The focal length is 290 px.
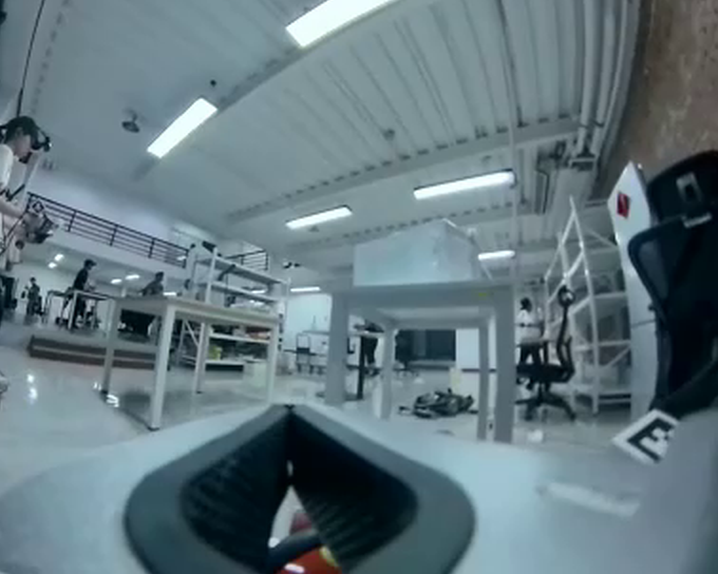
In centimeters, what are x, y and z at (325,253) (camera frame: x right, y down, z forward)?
(-57.7, -59.4, 509.4)

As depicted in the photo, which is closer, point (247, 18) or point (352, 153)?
point (247, 18)

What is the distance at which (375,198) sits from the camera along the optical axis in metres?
4.21

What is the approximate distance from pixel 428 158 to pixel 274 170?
6.247 ft

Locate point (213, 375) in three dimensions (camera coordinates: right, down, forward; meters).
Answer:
(-1.827, 1.198, 3.327)

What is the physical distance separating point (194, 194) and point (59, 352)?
2929 mm

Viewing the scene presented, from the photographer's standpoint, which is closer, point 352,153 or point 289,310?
point 352,153

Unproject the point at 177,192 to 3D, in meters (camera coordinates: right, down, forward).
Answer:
(-2.729, -1.463, 3.649)

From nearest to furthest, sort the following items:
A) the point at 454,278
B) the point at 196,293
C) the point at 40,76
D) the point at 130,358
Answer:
the point at 454,278 → the point at 40,76 → the point at 130,358 → the point at 196,293

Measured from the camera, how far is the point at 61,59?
119.6cm

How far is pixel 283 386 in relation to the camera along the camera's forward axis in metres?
3.31

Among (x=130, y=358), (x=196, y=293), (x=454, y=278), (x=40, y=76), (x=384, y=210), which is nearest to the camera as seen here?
(x=454, y=278)

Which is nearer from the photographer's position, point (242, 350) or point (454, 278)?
point (454, 278)

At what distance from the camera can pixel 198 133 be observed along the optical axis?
243.2 cm

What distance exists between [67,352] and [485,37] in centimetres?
493.9

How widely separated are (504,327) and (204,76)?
284.5 centimetres

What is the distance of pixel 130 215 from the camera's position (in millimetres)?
4047

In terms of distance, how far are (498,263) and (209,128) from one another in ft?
19.10

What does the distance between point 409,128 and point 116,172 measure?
3.98 metres

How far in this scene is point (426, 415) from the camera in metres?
2.31

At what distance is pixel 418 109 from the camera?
258.8cm

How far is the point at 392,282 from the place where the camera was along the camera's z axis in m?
1.08

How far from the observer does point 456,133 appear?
293.6cm
